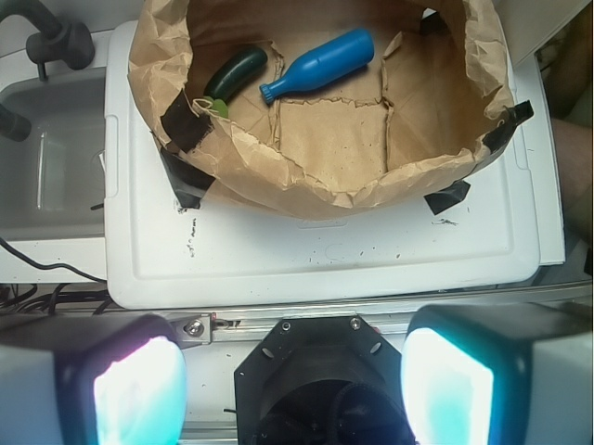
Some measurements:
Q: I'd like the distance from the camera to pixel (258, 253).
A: Pixel (258, 253) sits about 27.8 centimeters away.
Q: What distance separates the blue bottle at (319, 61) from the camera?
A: Looks like 26.6 centimeters.
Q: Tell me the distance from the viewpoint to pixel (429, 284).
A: I'd say 26.8 centimeters.
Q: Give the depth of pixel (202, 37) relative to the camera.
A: Somewhere near 28.3 centimeters.
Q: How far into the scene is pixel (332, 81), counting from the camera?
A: Roughly 28.0 centimeters.
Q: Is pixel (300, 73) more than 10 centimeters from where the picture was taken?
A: yes
